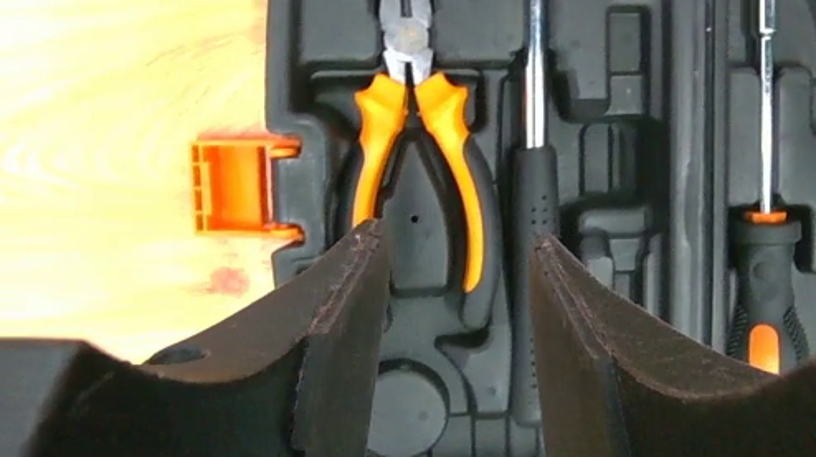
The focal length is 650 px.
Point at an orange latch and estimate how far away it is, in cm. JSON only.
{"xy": [235, 165], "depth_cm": 24.2}
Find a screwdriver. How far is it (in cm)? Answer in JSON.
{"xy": [767, 339], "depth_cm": 23.6}
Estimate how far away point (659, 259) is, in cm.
23.9
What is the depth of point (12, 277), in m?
0.245
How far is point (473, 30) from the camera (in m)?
0.227
